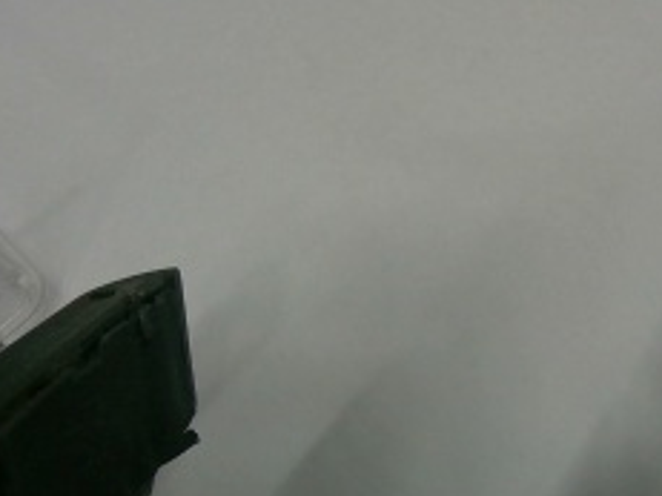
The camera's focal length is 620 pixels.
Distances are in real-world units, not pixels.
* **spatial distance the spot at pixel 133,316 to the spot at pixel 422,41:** 0.134 meters.
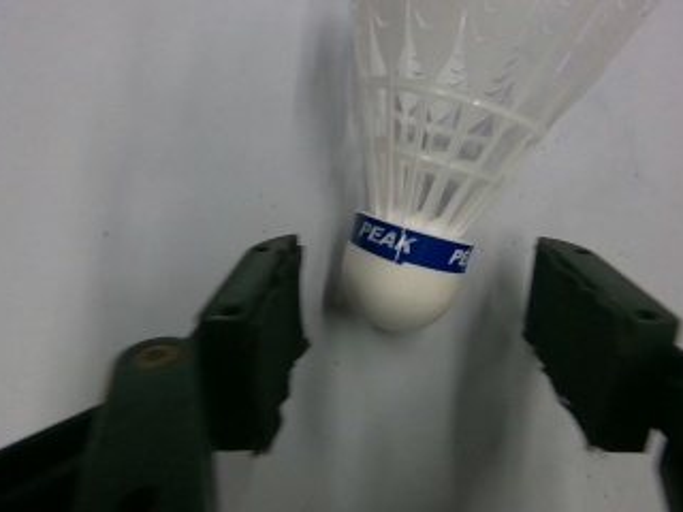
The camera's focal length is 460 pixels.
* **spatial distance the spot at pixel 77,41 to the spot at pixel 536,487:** 0.163 meters.
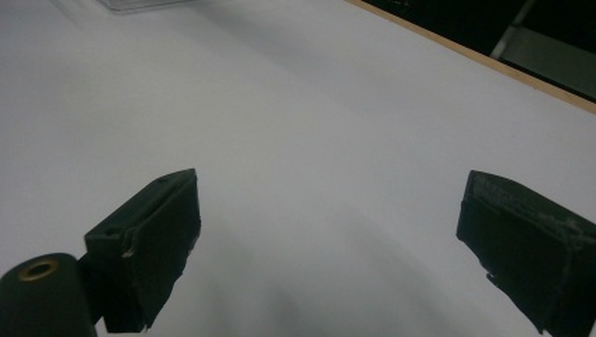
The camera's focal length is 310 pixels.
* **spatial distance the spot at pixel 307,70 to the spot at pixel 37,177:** 0.221 meters.
